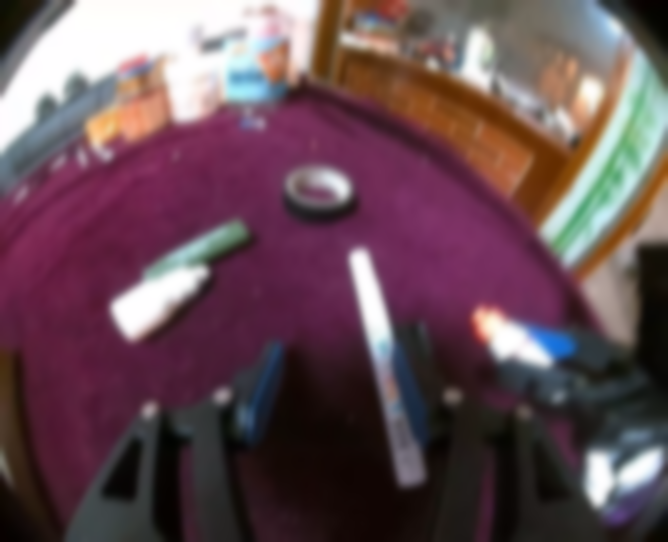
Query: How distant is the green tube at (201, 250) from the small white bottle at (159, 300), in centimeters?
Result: 4.5
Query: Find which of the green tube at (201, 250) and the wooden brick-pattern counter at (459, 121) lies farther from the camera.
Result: wooden brick-pattern counter
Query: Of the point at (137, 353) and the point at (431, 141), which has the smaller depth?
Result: point at (137, 353)
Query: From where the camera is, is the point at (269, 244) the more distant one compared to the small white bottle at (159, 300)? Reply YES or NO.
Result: YES
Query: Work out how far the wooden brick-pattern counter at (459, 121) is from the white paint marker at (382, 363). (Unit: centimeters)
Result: 89.2
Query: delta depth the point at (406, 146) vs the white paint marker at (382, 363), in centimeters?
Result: 16.1
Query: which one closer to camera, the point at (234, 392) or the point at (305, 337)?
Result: point at (234, 392)
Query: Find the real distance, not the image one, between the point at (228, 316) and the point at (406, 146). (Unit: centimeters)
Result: 29.9
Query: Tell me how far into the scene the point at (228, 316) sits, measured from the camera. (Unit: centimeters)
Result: 14.4
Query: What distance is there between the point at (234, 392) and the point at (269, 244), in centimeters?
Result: 12.0
